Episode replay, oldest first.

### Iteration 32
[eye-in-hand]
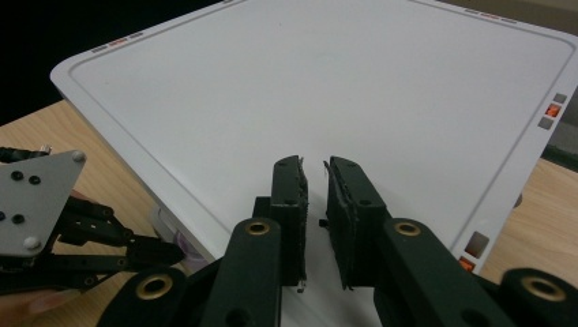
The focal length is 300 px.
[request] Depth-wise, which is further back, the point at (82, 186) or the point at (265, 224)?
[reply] The point at (82, 186)

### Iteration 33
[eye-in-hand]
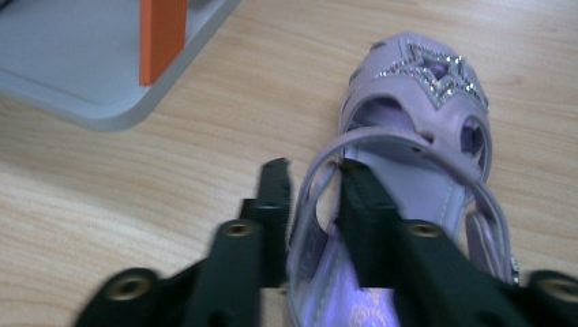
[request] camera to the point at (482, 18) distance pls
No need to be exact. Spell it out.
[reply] Two hundred twenty-one millimetres
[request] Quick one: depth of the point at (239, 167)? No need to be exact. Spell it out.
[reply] One hundred fifty-six millimetres
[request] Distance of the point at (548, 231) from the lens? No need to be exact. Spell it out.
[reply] One hundred forty-three millimetres
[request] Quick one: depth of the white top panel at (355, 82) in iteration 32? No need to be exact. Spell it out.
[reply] One hundred sixty-six millimetres
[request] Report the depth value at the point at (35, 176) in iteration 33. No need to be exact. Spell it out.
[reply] One hundred fifty-three millimetres
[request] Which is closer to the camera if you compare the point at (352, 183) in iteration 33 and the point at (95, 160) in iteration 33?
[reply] The point at (352, 183) in iteration 33
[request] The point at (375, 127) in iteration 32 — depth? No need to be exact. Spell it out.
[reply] One hundred thirty-four millimetres
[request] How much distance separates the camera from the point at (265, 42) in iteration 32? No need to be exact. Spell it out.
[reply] Two hundred one millimetres
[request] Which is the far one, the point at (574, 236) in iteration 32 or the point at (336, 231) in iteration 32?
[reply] The point at (574, 236) in iteration 32
